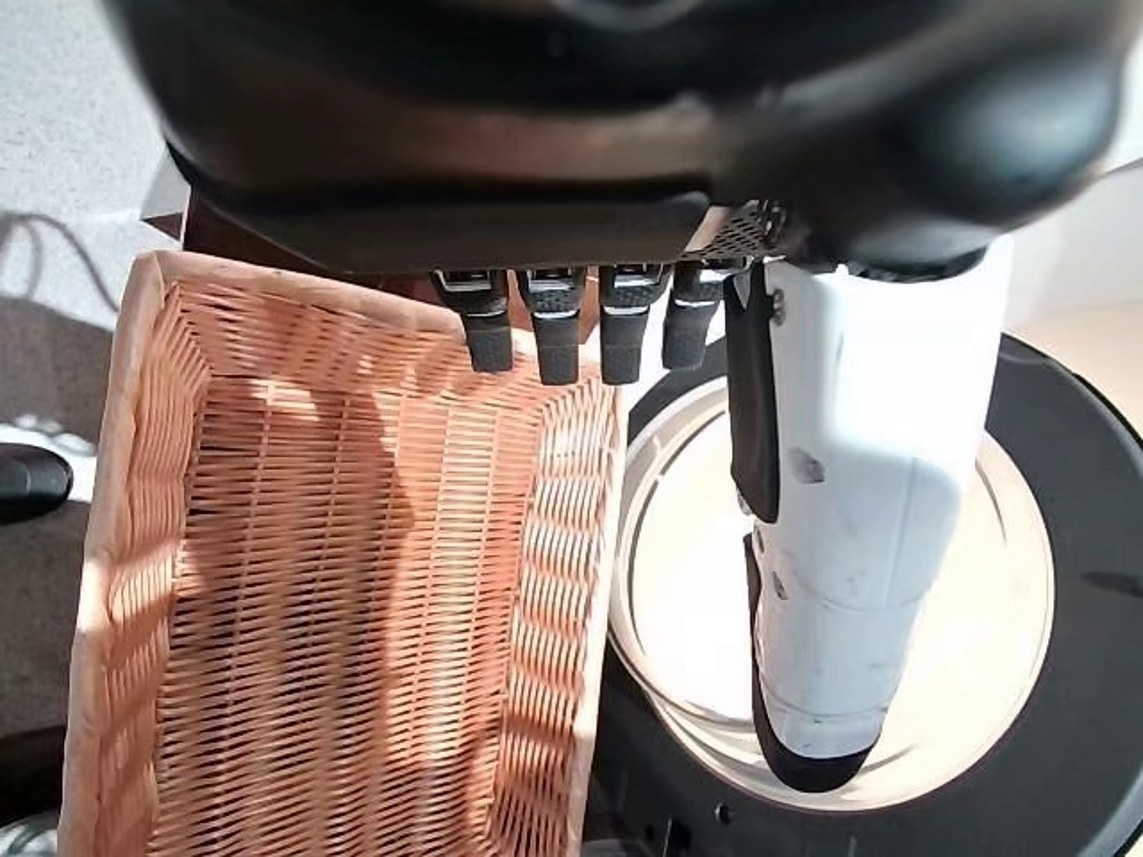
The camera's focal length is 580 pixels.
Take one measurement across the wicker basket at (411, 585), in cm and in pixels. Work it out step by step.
Actual size ~ 22.1 cm
Opposite edges: (86, 550), (604, 607)
Size in pixels = sqrt((604 - 86)**2 + (607 - 550)**2) = 521 px
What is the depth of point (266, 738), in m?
0.26
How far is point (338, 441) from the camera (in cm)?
27.2
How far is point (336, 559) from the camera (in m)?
0.27
